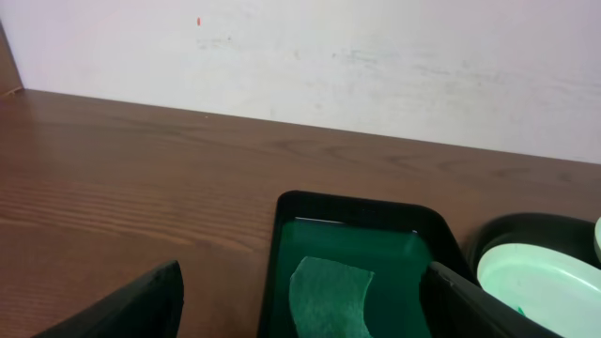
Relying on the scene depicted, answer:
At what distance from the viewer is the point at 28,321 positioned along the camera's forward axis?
0.23m

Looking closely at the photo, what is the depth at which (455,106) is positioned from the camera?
1.928 ft

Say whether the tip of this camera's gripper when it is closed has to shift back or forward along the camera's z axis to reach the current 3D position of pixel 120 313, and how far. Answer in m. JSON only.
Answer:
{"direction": "back", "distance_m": 0.031}

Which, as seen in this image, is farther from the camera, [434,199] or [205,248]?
[434,199]

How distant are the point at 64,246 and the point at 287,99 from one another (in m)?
0.42

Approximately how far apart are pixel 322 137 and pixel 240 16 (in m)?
0.26

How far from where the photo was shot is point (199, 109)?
0.62m

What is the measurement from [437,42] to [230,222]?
0.46m

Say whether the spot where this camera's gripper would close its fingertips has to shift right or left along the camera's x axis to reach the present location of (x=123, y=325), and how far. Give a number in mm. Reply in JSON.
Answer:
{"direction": "left", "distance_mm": 38}

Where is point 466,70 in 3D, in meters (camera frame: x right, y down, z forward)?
(0.299, -0.180, 0.552)

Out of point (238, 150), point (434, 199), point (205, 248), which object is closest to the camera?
point (205, 248)

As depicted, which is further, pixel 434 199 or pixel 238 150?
pixel 238 150

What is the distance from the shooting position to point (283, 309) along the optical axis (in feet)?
0.85

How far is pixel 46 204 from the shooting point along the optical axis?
1.105 ft

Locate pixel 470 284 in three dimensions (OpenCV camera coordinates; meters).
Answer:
(0.042, 0.029, 0.076)

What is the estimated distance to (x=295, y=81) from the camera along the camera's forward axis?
0.58 m

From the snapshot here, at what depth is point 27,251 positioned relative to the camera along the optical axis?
0.28 meters

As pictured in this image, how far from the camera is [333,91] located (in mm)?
583

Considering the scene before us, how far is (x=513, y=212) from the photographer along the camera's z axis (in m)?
0.44

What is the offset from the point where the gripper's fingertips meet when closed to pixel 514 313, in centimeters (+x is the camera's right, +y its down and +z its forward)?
(4.5, -0.4, -3.2)

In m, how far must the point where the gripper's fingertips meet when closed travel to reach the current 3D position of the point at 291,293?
0.17

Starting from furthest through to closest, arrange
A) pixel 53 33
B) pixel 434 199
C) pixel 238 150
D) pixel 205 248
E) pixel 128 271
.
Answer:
pixel 53 33 → pixel 238 150 → pixel 434 199 → pixel 205 248 → pixel 128 271

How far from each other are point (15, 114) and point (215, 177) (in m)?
0.39

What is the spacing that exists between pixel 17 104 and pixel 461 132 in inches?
32.94

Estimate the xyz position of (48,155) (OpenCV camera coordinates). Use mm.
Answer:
(-353, -20, 419)

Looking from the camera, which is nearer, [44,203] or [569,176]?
[44,203]

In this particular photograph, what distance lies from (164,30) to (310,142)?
328 mm
